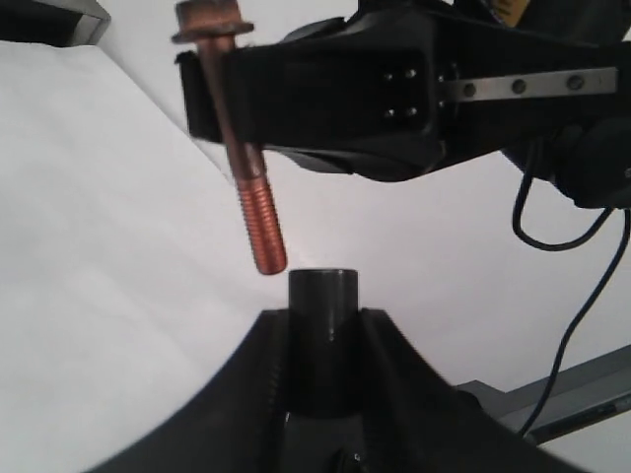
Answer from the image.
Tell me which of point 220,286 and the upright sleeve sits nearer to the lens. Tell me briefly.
Closer: the upright sleeve
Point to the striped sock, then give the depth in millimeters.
I can't tell, because I don't see any striped sock.
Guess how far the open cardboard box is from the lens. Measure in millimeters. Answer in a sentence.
I can't spot any open cardboard box.
